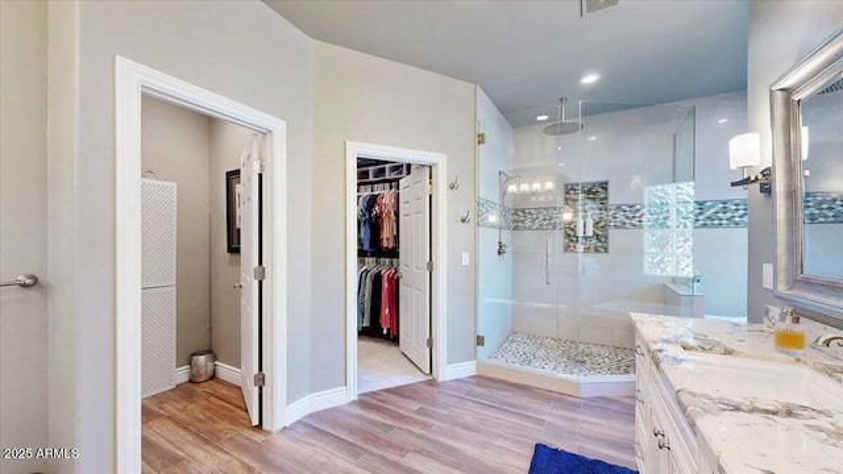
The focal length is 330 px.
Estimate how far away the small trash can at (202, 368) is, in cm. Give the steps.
Edge pixels: (202, 350), (202, 382)
Physical span ≈ 29.1 cm
Span in the image = 382 - 350 = 32 px
Depth = focal length * physical span / span in the image = 330 * 29.1 / 32 = 300.1 cm
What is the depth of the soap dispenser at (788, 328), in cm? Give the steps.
Edge pixels: (787, 307), (791, 354)
Physical span ≈ 17.9 cm
Span in the image = sqrt((791 - 787)^2 + (354 - 307)^2) = 47 px
Depth = focal length * physical span / span in the image = 330 * 17.9 / 47 = 125.7 cm
